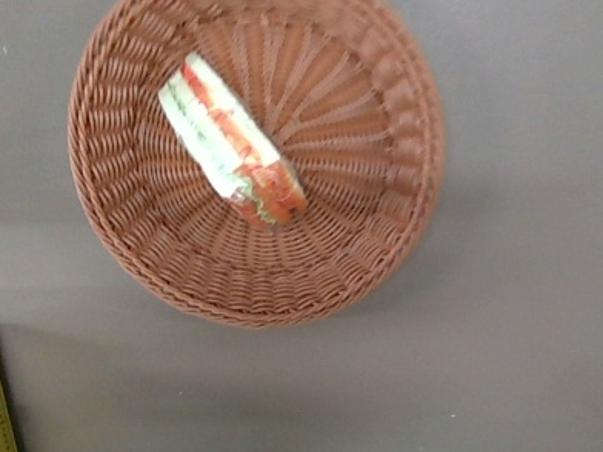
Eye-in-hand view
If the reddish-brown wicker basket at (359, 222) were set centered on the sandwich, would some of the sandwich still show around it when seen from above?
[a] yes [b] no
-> [b]
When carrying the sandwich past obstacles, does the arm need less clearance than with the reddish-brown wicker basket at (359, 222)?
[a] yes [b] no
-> [a]
